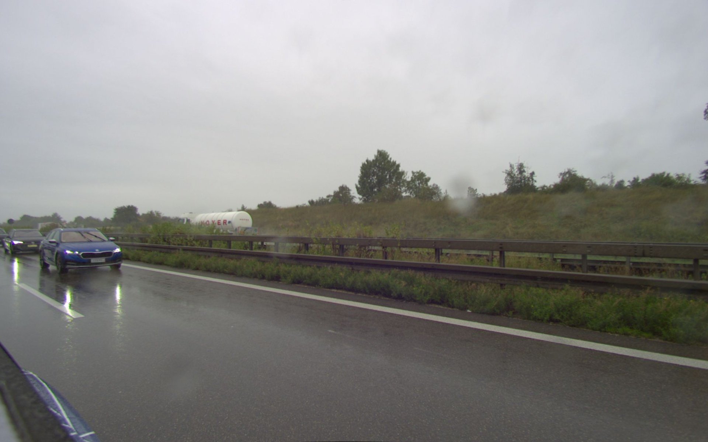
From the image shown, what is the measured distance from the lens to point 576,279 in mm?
5692

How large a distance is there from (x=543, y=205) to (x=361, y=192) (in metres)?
34.9

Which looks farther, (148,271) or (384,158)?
(384,158)

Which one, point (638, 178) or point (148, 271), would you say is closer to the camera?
point (148, 271)

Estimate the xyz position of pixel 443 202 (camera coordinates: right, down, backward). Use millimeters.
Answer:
(10872, -1908, -42101)

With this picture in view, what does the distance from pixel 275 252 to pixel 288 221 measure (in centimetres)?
4236

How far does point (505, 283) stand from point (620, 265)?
2.82 meters

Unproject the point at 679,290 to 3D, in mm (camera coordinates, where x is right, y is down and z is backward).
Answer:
(4408, 915, -4897)

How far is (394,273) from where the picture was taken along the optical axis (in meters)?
7.66

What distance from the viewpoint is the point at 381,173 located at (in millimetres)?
64184

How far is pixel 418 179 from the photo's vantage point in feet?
222

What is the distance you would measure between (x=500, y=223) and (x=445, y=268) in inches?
1100

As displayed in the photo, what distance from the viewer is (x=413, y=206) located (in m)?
43.7

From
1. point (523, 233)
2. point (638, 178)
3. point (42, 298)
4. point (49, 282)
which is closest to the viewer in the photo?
point (42, 298)

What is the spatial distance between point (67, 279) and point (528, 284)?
13.6m

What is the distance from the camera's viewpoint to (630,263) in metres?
7.45

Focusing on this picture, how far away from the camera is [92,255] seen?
40.9ft

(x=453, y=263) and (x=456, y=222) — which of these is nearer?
(x=453, y=263)

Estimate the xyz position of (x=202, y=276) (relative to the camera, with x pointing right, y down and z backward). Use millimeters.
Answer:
(-4551, 1709, -11483)

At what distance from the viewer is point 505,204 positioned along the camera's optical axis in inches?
1423

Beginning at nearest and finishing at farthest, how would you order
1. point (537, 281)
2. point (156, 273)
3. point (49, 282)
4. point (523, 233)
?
point (537, 281)
point (49, 282)
point (156, 273)
point (523, 233)

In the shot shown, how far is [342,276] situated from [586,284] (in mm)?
4764

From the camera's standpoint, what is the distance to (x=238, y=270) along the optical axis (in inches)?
442
